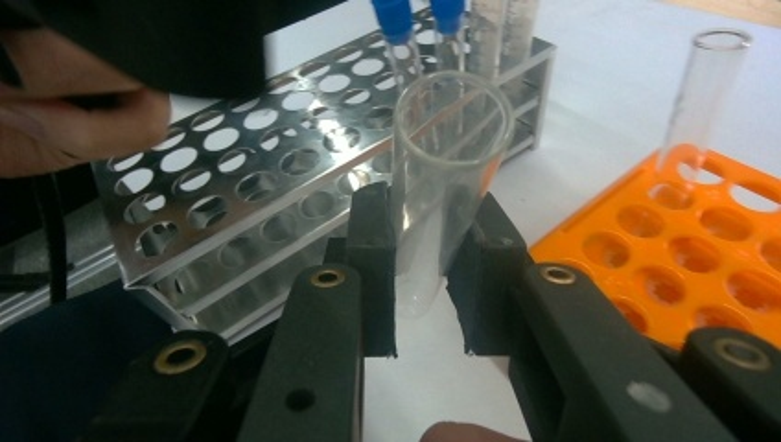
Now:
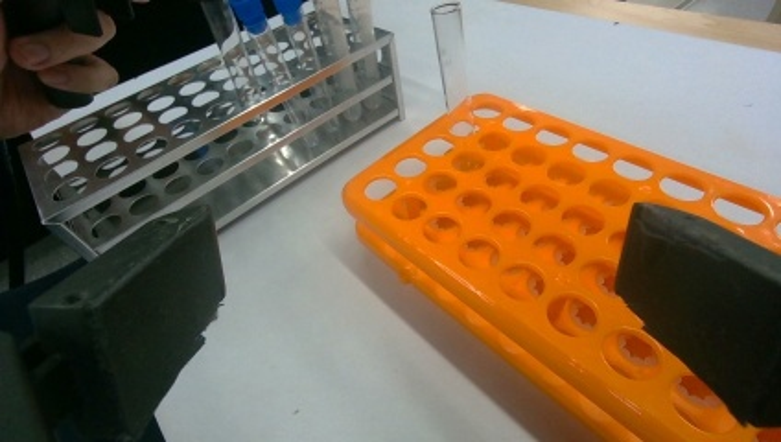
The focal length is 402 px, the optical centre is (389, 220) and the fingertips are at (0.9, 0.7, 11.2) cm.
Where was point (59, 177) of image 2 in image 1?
[144, 214]
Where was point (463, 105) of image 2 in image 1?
[666, 159]
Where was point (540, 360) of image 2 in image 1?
out of view
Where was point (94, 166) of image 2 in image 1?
[186, 206]
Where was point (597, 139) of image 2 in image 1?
out of view
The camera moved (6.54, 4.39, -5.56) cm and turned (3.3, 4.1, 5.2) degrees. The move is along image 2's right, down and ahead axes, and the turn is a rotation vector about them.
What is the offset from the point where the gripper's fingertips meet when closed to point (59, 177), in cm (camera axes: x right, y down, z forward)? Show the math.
In image 1: (144, 214)
Lens distortion: small
With the camera's turn undone = (144, 214) rotated by (-3.3, -4.1, -5.2) degrees = (104, 262)
Parallax in y = 262 - 177 = 85 px
Pixels from centre = 262 - 220 = 42 px
Depth = (focal length * move down - pixels from centre * move ahead) / parallax = (402 * 4.39 - 42 * (-5.56)) / 85 = (1764.78 - (-233.52)) / 85 = 1998.3 / 85 = 23.5 cm
Right of the camera ~ -19.5 cm
Down from the camera ~ -2.5 cm
From the fingertips = (right, down, depth) - fingertips = (-19.5, -2.5, 23.5) - (0.9, 0.7, 11.2) = (-20.4, -3.2, 12.3) cm
Between the fingers? no
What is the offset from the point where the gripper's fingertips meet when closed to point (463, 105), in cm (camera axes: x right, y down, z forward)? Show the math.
In image 1: (666, 159)
Lens distortion: small
With the camera's turn undone = (666, 159) rotated by (-3.3, -4.1, -5.2) degrees = (618, 162)
Parallax in x = 618 - 463 = 155 px
Pixels from centre = 618 - 389 = 229 px
Depth = (focal length * move right - pixels from centre * move ahead) / parallax = (402 * 6.54 - 229 * (-5.56)) / 155 = (2629.08 - (-1273.24)) / 155 = 3902.32 / 155 = 25.2 cm
Right of the camera = (x - centre x) * depth / focal length = (463 - 389) * 25.2 / 402 = 4.6 cm
Down from the camera = (y - centre y) * depth / focal length = (105 - 220) * 25.2 / 402 = -7.2 cm
From the fingertips = (right, down, depth) - fingertips = (4.6, -7.2, 25.2) - (0.9, 0.7, 11.2) = (3.7, -7.9, 14.0) cm
Between the fingers? no
